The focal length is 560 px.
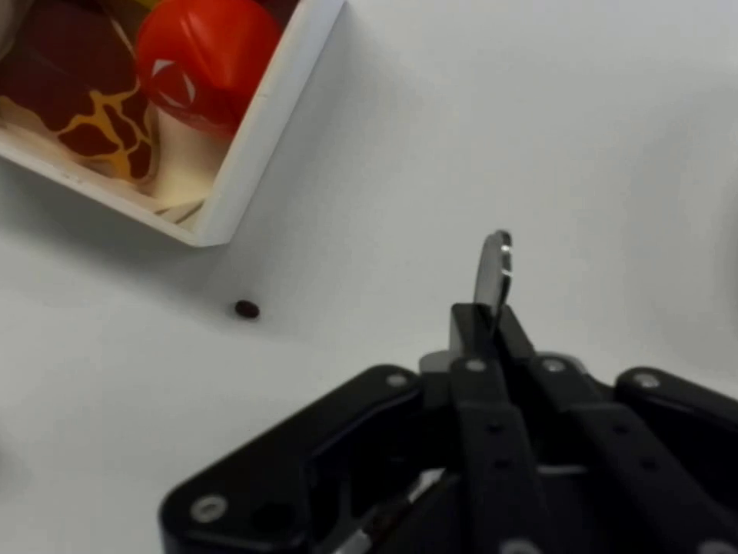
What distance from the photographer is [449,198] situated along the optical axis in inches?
10.94

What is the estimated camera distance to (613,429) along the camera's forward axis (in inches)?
3.79

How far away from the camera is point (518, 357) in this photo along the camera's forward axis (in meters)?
0.135

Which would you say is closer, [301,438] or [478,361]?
[301,438]

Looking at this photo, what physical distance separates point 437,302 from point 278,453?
19.2cm

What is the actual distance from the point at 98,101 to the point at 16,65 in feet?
0.126

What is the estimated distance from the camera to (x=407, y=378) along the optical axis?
12.1cm

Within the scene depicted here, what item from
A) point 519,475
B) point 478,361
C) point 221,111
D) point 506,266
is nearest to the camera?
point 519,475

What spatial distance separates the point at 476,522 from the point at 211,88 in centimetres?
19.2

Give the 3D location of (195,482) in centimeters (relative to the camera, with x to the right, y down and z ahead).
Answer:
(-2.8, 3.3, 9.1)

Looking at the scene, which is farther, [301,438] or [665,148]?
[665,148]

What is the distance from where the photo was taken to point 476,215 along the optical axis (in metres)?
0.279

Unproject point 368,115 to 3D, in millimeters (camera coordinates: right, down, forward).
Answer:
(0, -78, 273)

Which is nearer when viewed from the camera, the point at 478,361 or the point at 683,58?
the point at 478,361

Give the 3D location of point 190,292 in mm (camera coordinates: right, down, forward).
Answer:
(-87, 8, 275)

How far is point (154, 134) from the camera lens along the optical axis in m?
0.260

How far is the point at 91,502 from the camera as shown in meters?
0.281

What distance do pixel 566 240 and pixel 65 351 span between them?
251 millimetres

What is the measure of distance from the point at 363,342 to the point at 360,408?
0.172 m

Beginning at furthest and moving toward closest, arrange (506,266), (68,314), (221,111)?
(68,314) > (221,111) > (506,266)

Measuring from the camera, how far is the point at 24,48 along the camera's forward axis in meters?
0.253

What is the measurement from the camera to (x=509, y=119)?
0.276m

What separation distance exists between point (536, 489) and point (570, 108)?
0.785 feet
